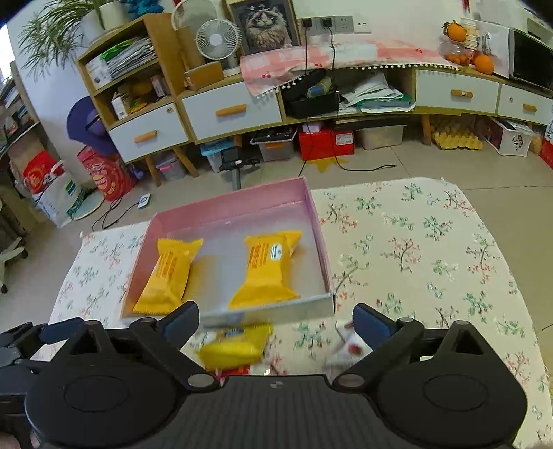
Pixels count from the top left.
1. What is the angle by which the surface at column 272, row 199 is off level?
84°.
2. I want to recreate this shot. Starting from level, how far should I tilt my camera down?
43°.
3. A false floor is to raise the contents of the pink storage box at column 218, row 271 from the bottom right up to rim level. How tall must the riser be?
1.8 inches.
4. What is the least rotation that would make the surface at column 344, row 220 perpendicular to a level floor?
90°.
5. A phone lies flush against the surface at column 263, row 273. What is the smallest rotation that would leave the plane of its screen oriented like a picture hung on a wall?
86°.
